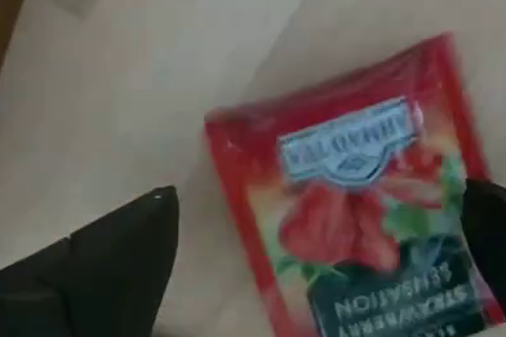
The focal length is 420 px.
[request] Find: distance between gripper tips and the red tea bag @ column 346, row 156. Tell me briefly.
[reply] Around 0.5 inches, I'd say.
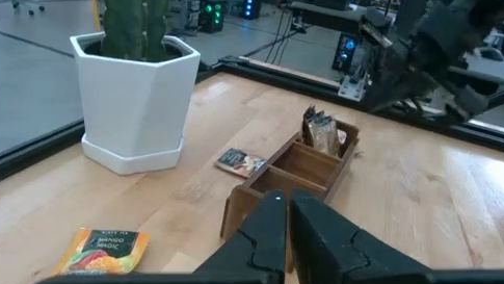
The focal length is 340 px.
[request] Find: distance between gripper tips and the small packet @ column 106, row 251. Tell me briefly.
[reply] Around 9.2 inches, I'd say.
